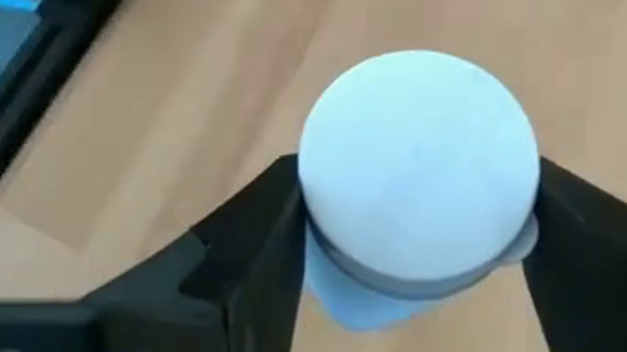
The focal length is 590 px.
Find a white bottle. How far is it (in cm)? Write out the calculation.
Pixel: (418, 185)
Endpoints: (306, 195), (539, 182)
Size in pixels = sqrt((539 - 306)**2 + (195 - 182)**2) = 233 px
Real size ~ 3.6 cm
Distance from the camera = focal length * real size / size in pixels = 590 * 3.6 / 233 = 9.1 cm
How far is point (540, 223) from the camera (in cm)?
9.1
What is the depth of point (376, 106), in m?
0.10
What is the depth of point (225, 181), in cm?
26.6
